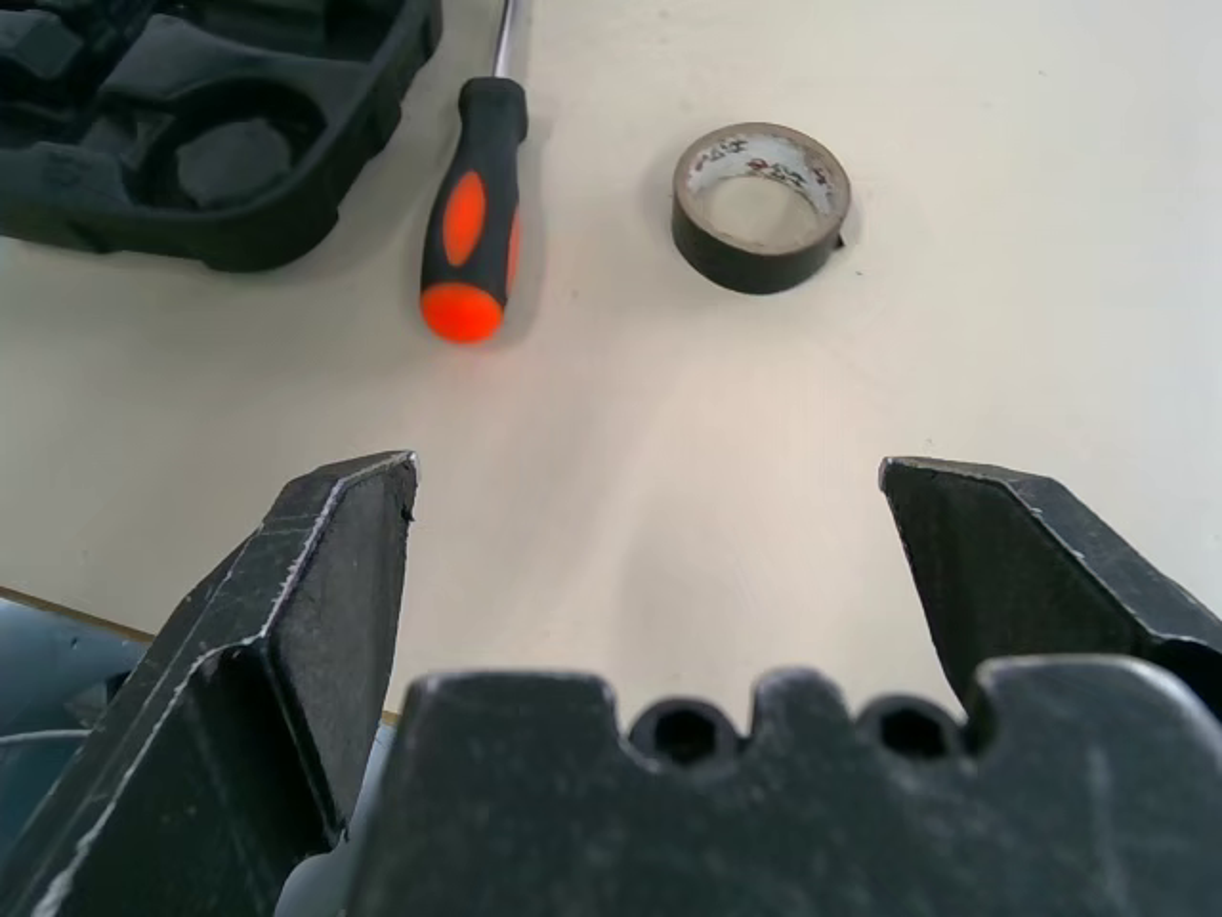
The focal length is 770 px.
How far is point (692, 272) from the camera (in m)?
0.239
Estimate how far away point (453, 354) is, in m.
0.223
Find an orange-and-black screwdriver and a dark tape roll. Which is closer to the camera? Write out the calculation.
Orange-and-black screwdriver: pixel (468, 268), depth ≈ 20.8 cm
Dark tape roll: pixel (766, 151), depth ≈ 24.2 cm
Depths: 20.8 < 24.2
Closer to the camera: orange-and-black screwdriver
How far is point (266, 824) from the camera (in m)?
0.062
